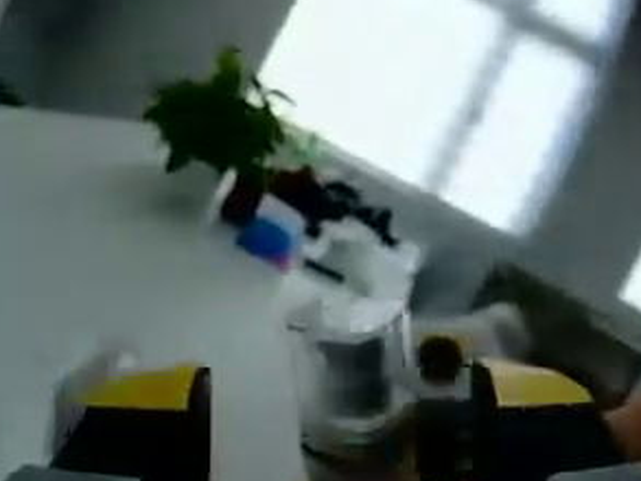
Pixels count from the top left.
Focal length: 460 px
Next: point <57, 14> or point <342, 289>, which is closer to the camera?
point <342, 289>
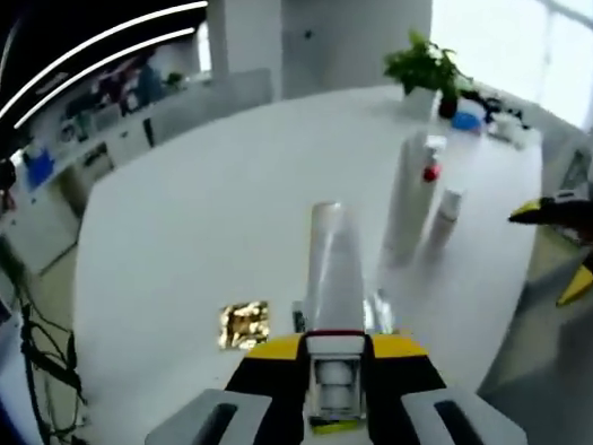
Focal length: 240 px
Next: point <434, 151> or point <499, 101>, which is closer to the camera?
point <434, 151>
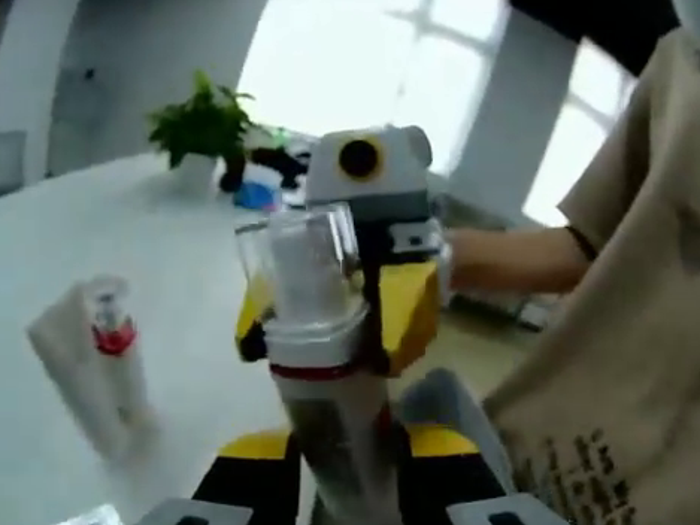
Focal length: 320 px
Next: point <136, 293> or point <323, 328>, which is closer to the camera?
point <323, 328>
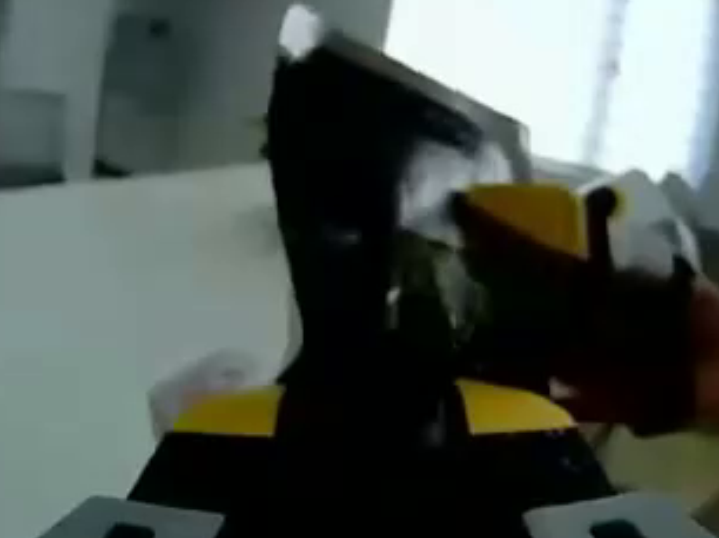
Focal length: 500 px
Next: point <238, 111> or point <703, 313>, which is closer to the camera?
point <703, 313>
